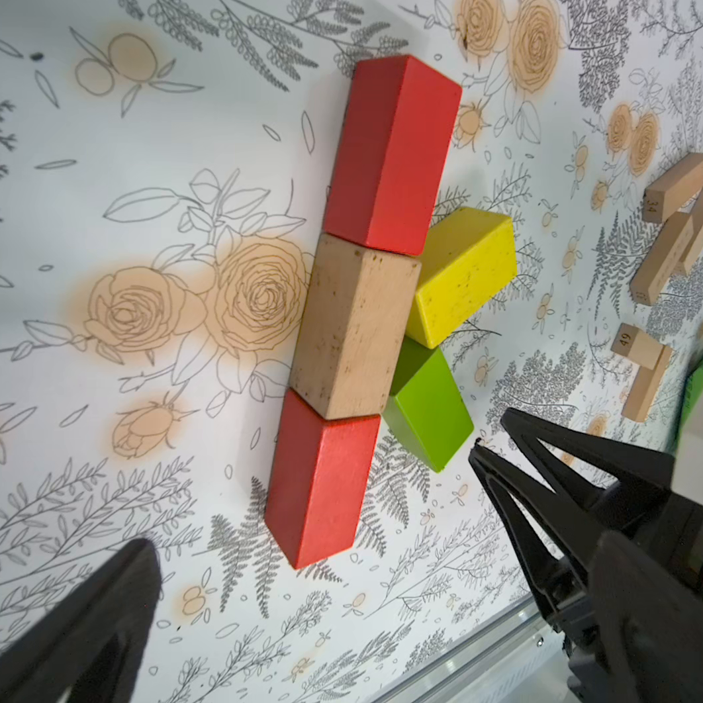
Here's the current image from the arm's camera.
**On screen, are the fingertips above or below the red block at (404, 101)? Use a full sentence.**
In the photo, the fingertips are below the red block at (404, 101).

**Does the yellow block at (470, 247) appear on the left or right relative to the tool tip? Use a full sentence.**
With respect to the fingers, the yellow block at (470, 247) is located on the right.

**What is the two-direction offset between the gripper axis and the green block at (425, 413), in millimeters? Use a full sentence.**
Aligning the claw with the green block at (425, 413) in gripper coordinates takes 25 millimeters right and 39 millimeters down.

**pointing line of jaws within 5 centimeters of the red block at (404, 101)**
No.

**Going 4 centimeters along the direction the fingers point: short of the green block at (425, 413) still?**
Yes.

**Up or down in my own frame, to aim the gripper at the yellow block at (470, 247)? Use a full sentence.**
In the end effector's frame, pointing straight at the yellow block at (470, 247) requires the gripper to move up.

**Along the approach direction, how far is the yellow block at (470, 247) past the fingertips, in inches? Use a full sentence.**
In the gripper's forward direction, the gap from the tips to the yellow block at (470, 247) measures 4.4 inches.

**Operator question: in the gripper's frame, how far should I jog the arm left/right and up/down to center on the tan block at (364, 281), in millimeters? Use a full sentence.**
The in-plane displacement from the gripper axis to the tan block at (364, 281) amounts to 1 millimeter left and 26 millimeters up.

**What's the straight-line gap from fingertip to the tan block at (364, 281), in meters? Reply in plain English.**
Straight-line range from the fingertips to the tan block at (364, 281): 0.081 meters.

